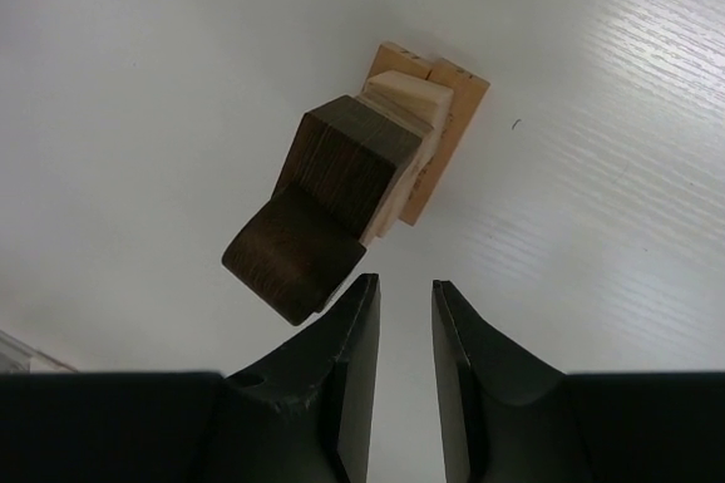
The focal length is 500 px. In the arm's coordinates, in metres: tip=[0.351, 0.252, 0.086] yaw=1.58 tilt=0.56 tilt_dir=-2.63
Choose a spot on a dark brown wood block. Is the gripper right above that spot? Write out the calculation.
Dark brown wood block: at (294, 256)
Going straight down, the gripper lands at: (463, 187)
Gap right in the picture: about -0.025 m
Gap up in the picture: about 0.014 m (measured in the arm's xy plane; from this camera angle, the point appears below the landing spot)
Picture right, in the arm's axes = (cos(yaw), sin(yaw)) = (cos(1.58), sin(1.58)) = (-0.009, 1.000)
Picture up, in the arm's axes = (-sin(yaw), cos(yaw)) = (-1.000, -0.009)
Move = gap right * picture right + gap up * picture up = -0.025 * (-0.009, 1.000) + 0.014 * (-1.000, -0.009) = (-0.014, -0.025) m
Target = tip + move = (0.351, 0.252) + (-0.014, -0.025) = (0.337, 0.227) m
Distance to move = sqrt((-0.014)^2 + (-0.025)^2) = 0.029 m
Lined up (within 0.02 m)? 0.029 >= 0.02, so no
